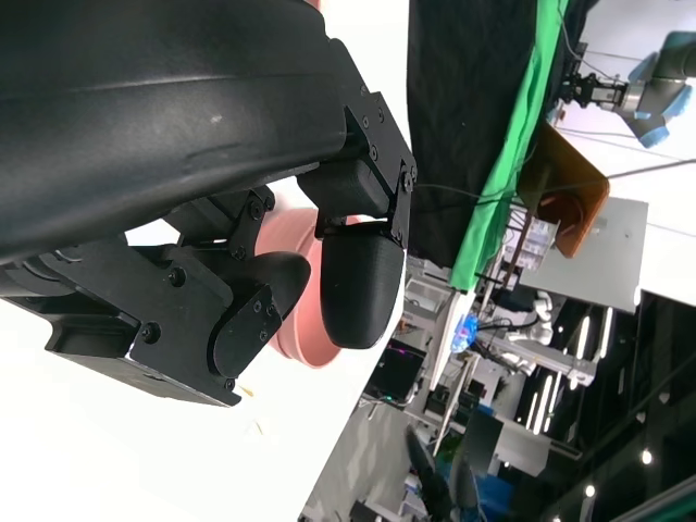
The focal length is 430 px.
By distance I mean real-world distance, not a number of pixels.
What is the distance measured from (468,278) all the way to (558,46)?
1.918 feet

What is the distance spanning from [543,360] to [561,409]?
289.4cm

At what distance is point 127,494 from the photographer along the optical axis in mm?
290

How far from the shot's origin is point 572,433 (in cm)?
471.6

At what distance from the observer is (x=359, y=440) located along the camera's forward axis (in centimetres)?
331.8

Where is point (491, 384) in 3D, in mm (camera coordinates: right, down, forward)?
(1655, 1491, 5191)

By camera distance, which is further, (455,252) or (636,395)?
(636,395)

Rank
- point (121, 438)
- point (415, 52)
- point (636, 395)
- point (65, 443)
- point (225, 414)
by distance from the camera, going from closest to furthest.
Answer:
point (65, 443) < point (121, 438) < point (225, 414) < point (415, 52) < point (636, 395)

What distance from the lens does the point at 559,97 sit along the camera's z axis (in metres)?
1.262

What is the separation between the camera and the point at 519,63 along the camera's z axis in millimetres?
749

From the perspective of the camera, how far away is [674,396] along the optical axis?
3.358 metres

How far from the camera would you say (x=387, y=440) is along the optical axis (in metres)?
4.196

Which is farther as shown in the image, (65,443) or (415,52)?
(415,52)

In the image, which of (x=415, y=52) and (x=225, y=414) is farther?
(x=415, y=52)

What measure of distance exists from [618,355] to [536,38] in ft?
15.432

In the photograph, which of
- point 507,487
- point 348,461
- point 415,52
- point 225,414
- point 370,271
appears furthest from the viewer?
point 507,487

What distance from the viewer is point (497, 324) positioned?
2.827m

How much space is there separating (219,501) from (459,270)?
86.8 centimetres

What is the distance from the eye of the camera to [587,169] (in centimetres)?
108.2

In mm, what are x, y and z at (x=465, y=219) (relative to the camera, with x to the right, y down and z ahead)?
(271, -102, 1043)

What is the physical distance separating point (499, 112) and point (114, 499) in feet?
2.710

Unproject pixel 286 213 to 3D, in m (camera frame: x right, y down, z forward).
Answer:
(-0.050, -0.035, 0.321)

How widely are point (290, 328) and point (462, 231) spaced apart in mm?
850
